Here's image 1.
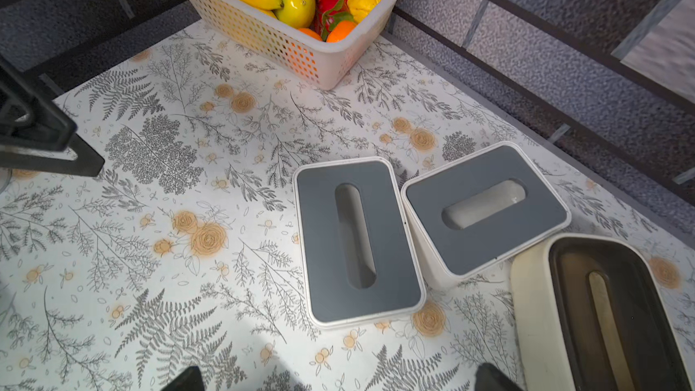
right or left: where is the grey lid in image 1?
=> right
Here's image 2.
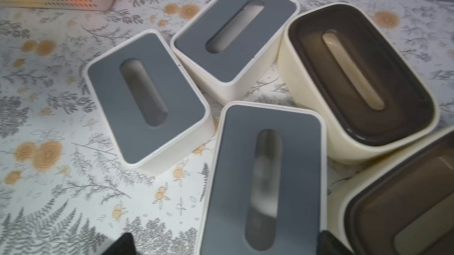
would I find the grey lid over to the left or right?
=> left
